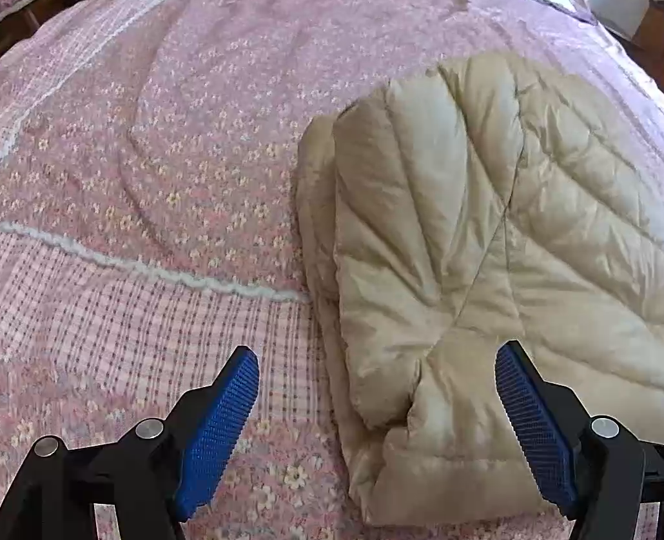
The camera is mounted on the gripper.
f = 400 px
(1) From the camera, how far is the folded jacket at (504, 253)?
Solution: About 173 mm from the camera.
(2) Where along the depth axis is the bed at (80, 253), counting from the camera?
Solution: The depth is 219 mm.
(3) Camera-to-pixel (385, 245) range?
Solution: It's about 178 mm away.
